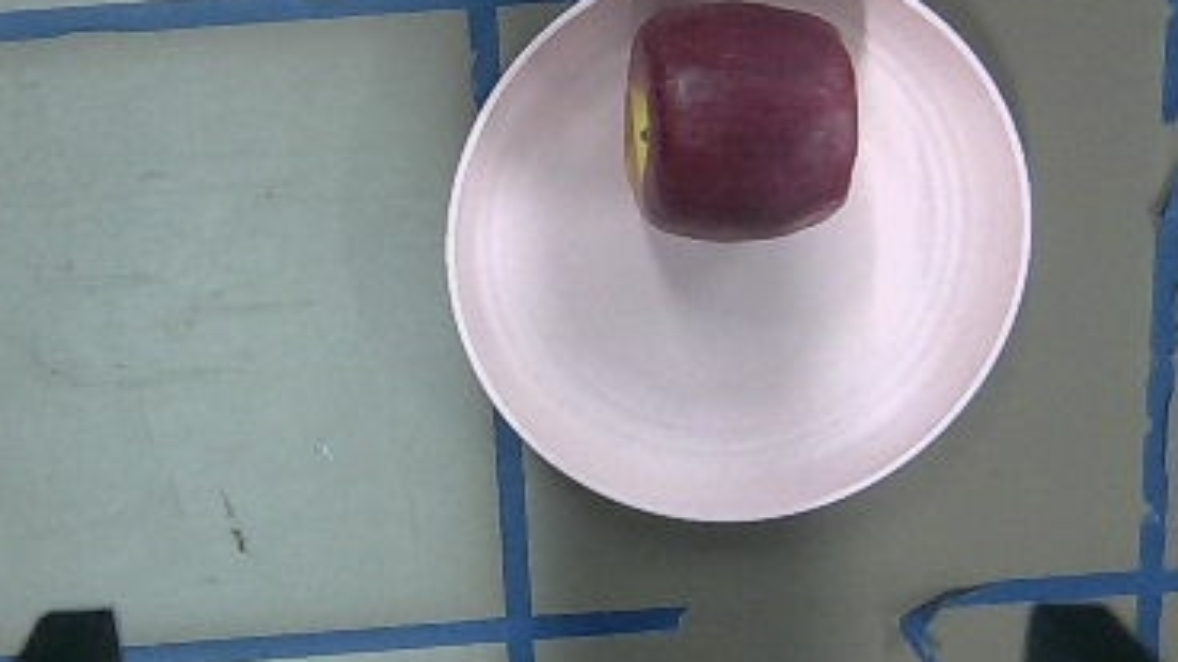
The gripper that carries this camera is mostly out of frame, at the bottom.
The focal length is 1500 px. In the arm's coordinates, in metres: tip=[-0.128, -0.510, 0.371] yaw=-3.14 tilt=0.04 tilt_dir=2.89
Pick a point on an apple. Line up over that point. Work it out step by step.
Apple: at (741, 119)
Where the gripper would land: (483, 172)
Gap right in the image ≈ 0.075 m
Gap up in the image ≈ 0.023 m
Image right, in the arm's axes = (cos(yaw), sin(yaw)) = (cos(-3.14), sin(-3.14)) = (-1.000, -0.002)
Image up, in the arm's axes = (-sin(yaw), cos(yaw)) = (0.002, -1.000)
Move = gap right × image right + gap up × image up = 0.075 × (-1.000, -0.002) + 0.023 × (0.002, -1.000) = (-0.075, -0.023) m
Target = tip + move = (-0.128, -0.510) + (-0.075, -0.023) = (-0.203, -0.533) m
Length of the move = √((-0.075)² + (-0.023)²) = 0.078 m
Already lined up (within 0.02 m)? 0.078 ≥ 0.02, so no
